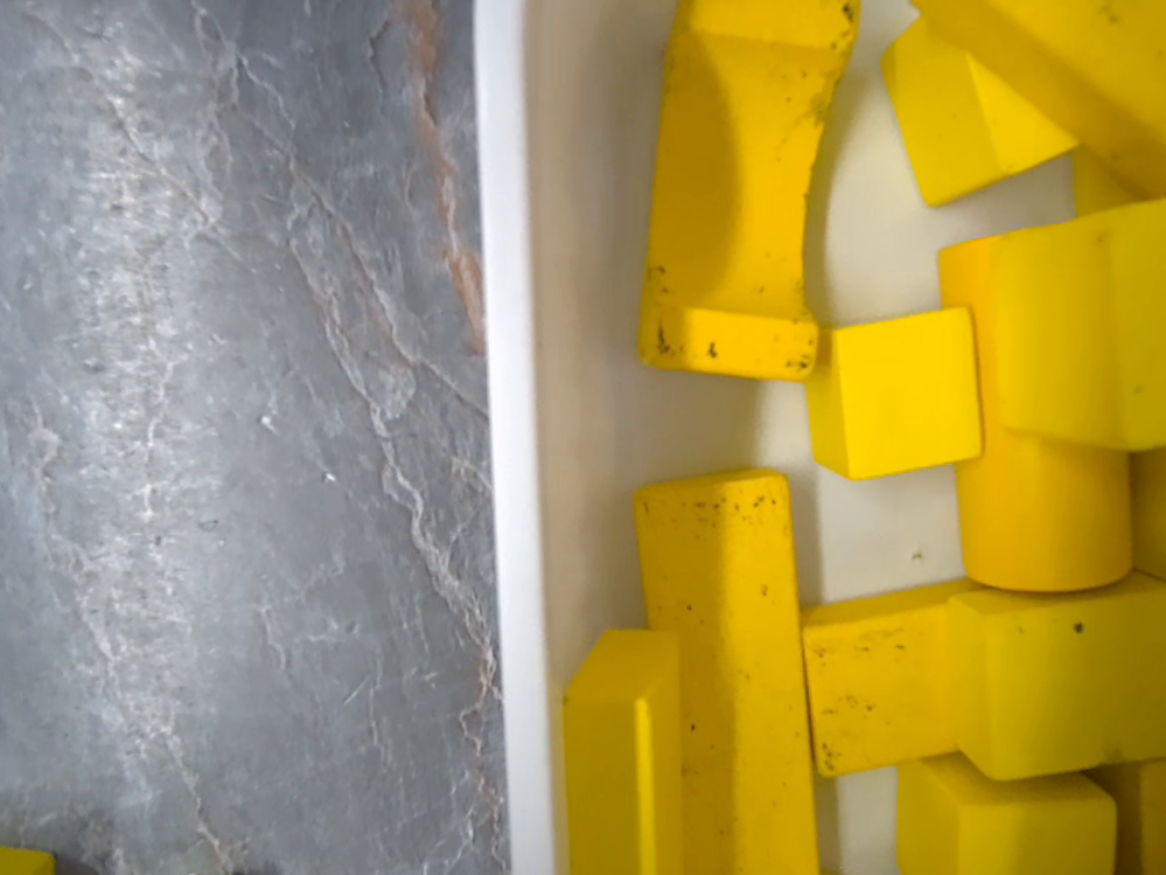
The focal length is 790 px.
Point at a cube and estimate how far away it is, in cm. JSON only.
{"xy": [896, 379], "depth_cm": 13.6}
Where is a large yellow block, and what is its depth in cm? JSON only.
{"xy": [763, 33], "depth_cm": 12.4}
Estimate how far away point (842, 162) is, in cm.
15.4
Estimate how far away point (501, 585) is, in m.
0.099
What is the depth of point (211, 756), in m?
0.169
